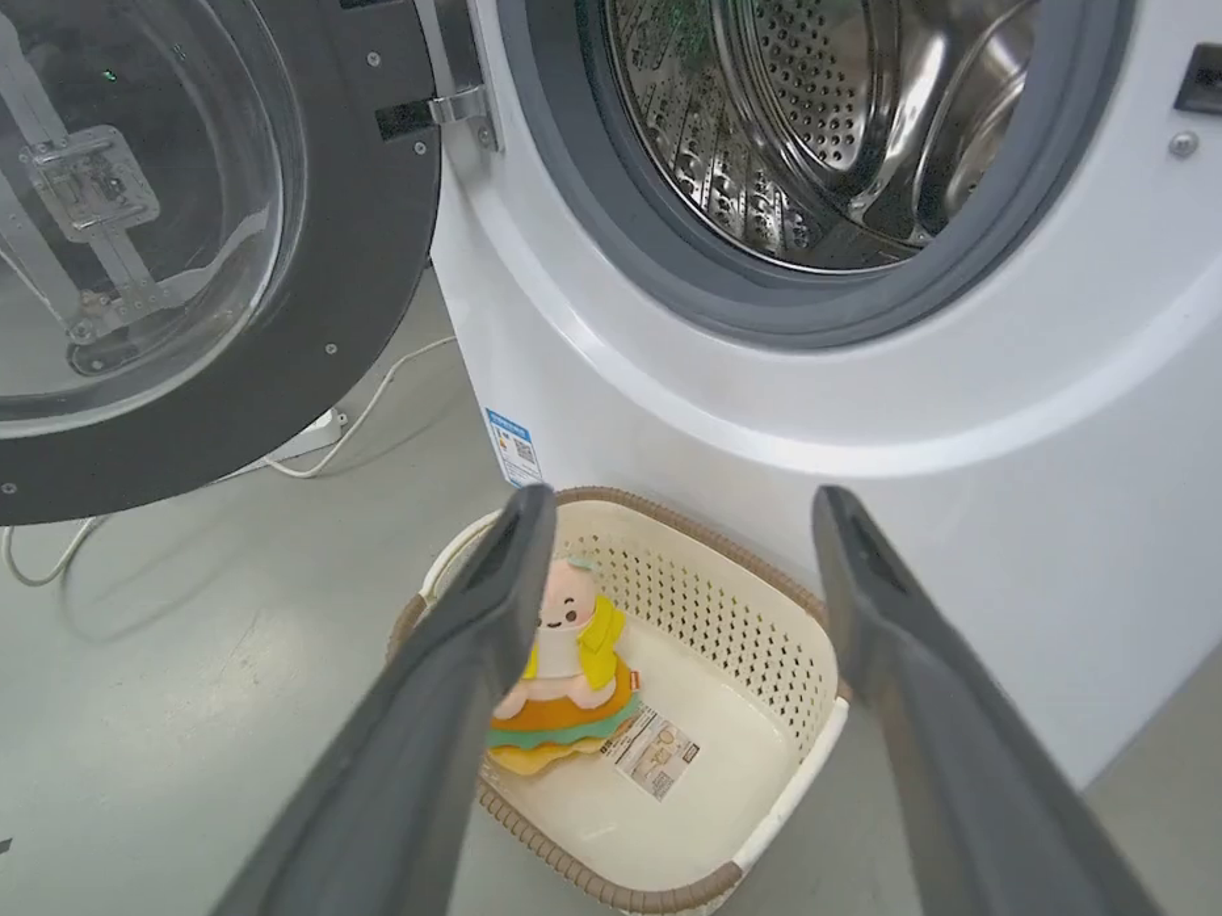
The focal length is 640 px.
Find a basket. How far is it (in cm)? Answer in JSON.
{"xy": [653, 841], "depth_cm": 47.9}
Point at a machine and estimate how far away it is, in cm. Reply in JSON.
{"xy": [1027, 264], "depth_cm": 28.2}
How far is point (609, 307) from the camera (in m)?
0.479
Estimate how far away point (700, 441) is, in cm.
46.8
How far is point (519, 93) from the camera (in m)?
0.414
